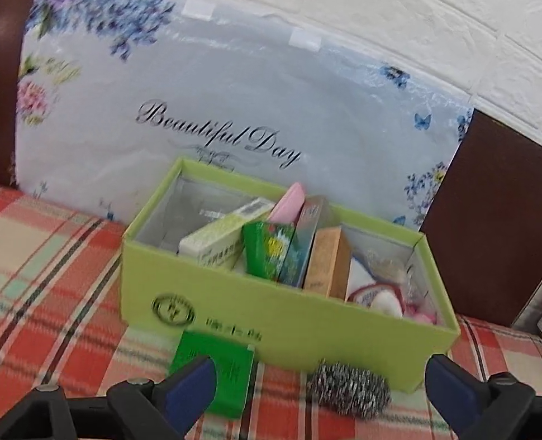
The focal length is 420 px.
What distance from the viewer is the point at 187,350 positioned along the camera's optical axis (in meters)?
0.305

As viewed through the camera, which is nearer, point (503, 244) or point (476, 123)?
point (476, 123)

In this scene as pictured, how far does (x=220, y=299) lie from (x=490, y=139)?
0.320 m

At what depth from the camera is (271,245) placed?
0.347 meters

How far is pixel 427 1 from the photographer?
14.04 inches

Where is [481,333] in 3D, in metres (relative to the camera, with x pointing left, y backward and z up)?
(-0.259, -0.453, -0.138)

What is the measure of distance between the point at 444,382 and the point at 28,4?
1.623 feet

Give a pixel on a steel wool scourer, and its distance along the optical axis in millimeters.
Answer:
(348, 387), 294 millimeters

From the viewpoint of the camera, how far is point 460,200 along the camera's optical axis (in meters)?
0.429

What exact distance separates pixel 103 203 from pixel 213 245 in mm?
209

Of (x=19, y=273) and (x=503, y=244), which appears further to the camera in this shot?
(x=503, y=244)

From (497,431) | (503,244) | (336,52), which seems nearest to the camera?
(497,431)

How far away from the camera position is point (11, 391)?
0.789 feet

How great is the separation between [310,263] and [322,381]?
9.9 centimetres

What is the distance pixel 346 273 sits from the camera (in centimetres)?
35.2

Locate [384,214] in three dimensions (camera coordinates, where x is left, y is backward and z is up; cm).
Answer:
(-12.2, -43.9, 0.7)

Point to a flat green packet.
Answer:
[219, 373]

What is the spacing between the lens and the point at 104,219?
461 mm

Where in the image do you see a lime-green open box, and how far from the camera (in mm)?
(281, 317), 308 mm

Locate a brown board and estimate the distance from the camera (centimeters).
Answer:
[504,228], 43.9 centimeters

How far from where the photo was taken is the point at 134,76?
387 mm
